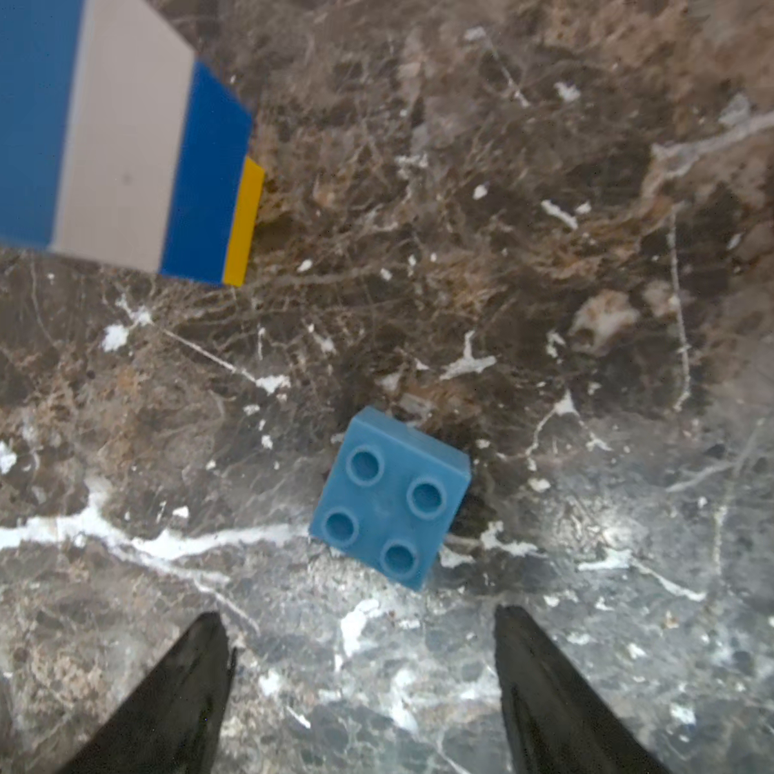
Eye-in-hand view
Q1. Compute the x-y correction (end-effector frame, no approach) needed to point the gripper at the small light blue square brick at x=389, y=498.
A1. right by 6 millimetres / up by 16 millimetres

Q2. What is the forward (approach-axis) distance from the jaw tips to the small light blue square brick at x=389, y=498?
A2. 22 millimetres

